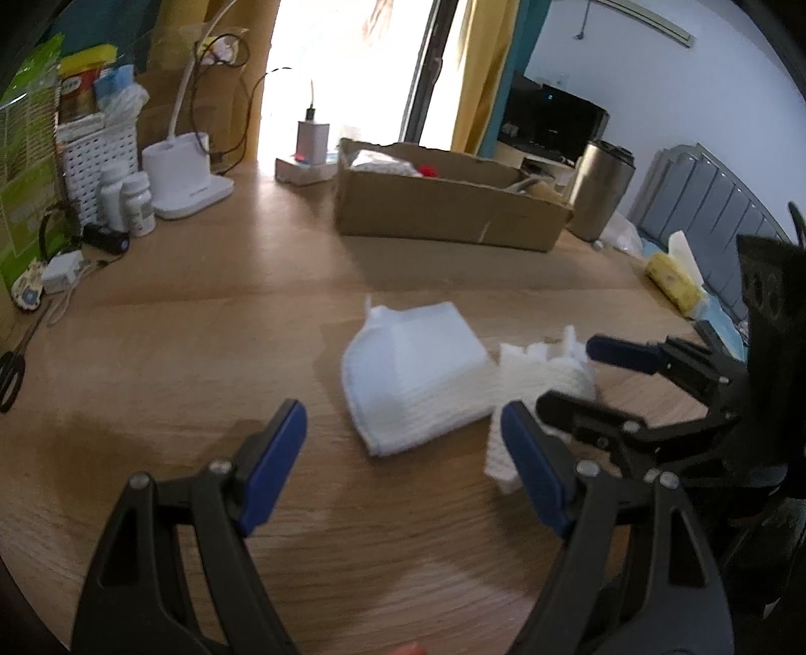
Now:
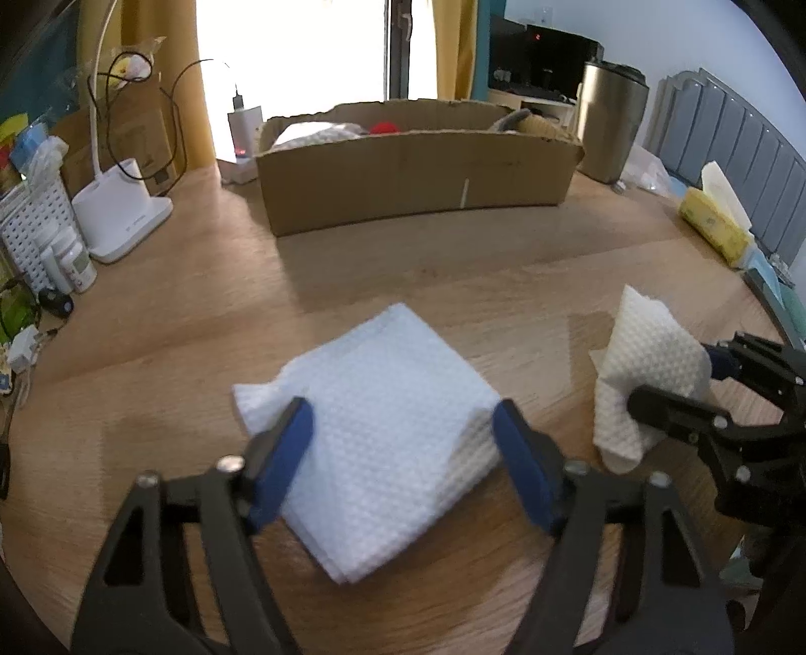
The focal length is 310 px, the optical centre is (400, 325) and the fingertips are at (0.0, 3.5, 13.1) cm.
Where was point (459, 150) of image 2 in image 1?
[486, 201]
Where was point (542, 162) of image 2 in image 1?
[541, 219]
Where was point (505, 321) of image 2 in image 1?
[506, 320]
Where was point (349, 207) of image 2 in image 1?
[402, 226]
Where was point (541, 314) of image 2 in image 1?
[531, 321]
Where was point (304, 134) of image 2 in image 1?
[376, 162]
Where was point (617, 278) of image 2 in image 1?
[585, 309]
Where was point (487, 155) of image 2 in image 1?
[505, 208]
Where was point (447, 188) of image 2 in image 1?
[472, 226]
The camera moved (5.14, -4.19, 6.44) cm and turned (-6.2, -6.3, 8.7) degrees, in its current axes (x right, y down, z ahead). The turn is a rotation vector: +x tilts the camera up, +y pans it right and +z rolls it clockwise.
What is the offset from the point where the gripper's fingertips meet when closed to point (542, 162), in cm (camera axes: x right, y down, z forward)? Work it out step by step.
Same point in image 1: (541, 219)
Lens distortion: too large to triangulate
Depth by eye ≈ 20.2 cm
Right of the camera ≈ 11.2 cm
Down from the camera ≈ -13.0 cm
Offset = (right, down, depth) - fingertips = (11.2, -13.0, 20.2) - (0.0, 3.5, 13.1) = (11.2, -16.5, 7.1) cm
Between the fingers? no
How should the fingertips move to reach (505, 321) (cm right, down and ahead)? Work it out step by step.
Same point in image 1: (506, 320)
Lens distortion: small
Without the rotation = (506, 320) rotated by (6.2, 6.3, -8.7) degrees = (542, 266)
Disparity in y = 266 - 321 = -55 px
Pixels from centre = 266 - 325 = -59 px
Depth = (focal length · move down - pixels from centre · move ahead) / disparity = (310 · (-4.19) - (-59) · 6.44) / (-55) = (-1298.9 - (-379.96)) / (-55) = -918.94 / (-55) = 16.7 cm
Right of the camera ≈ 5.8 cm
Down from the camera ≈ -0.3 cm
Offset = (right, down, depth) - fingertips = (5.8, -0.3, 16.7) - (0.0, 3.5, 13.1) = (5.8, -3.8, 3.6) cm
Between the fingers? no
